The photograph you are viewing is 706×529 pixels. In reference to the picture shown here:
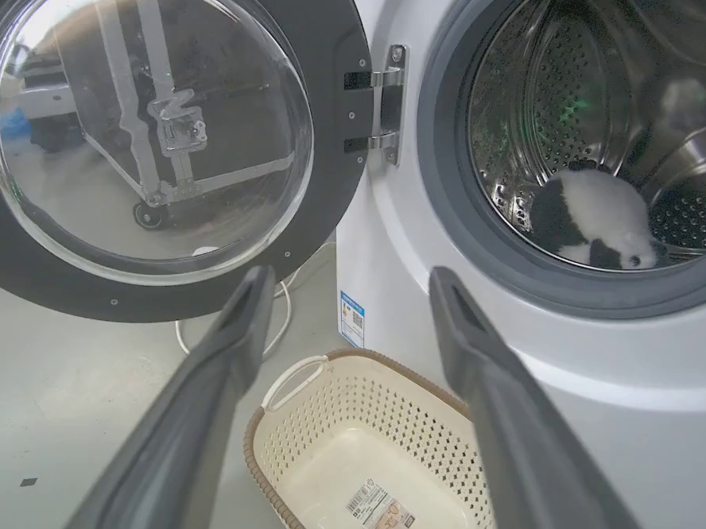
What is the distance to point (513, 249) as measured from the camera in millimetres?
473

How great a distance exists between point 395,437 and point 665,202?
55.0cm

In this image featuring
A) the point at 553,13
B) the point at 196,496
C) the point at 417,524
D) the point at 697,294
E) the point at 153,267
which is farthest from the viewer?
the point at 553,13

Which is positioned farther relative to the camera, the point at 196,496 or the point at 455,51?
the point at 455,51

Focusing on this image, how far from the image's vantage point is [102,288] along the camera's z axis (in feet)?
1.36

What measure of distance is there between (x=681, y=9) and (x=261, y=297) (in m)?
0.69

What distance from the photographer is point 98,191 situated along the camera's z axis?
338 millimetres

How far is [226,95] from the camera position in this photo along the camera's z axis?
1.087 ft

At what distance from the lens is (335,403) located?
0.60 metres

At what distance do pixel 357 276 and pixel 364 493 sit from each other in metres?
0.32

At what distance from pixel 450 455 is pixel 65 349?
0.77 m

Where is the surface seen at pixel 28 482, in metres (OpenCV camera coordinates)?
(-0.484, 0.327, 0.549)

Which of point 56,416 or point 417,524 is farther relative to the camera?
point 56,416

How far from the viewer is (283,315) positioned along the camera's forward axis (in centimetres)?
86.1

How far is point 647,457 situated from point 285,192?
42.2 centimetres

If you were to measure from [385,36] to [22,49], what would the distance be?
35.0 centimetres

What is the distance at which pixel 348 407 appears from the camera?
0.62m

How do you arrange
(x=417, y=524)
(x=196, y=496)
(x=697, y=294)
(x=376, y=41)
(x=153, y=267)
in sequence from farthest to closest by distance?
(x=417, y=524) > (x=376, y=41) > (x=153, y=267) > (x=697, y=294) > (x=196, y=496)

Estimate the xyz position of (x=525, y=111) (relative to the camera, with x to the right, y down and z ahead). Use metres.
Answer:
(0.309, -0.275, 0.696)

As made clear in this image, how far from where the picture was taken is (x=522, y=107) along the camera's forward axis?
69.6cm

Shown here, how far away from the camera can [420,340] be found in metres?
0.57

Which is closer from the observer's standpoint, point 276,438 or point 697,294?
point 697,294

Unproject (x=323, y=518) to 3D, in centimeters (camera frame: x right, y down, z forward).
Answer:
(-4.0, 34.2, 52.3)
